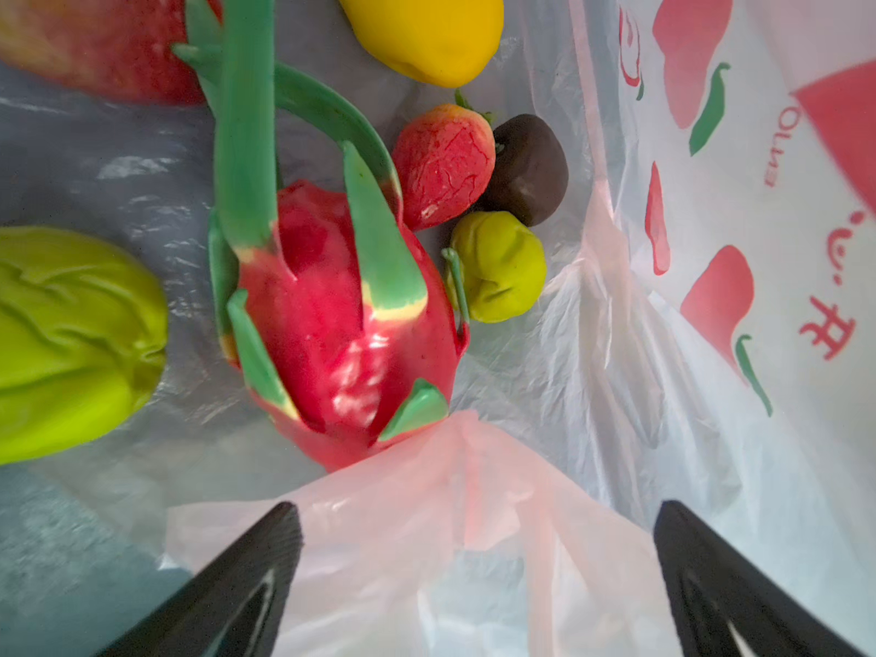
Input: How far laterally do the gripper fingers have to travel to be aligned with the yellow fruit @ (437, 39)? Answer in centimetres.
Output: 1.8 centimeters left
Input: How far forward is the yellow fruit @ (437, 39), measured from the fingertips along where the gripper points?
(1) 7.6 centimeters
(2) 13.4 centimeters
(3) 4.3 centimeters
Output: (2) 13.4 centimeters
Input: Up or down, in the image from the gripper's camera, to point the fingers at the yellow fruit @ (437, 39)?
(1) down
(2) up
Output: (2) up
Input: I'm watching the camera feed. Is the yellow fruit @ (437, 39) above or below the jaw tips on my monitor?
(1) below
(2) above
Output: (2) above
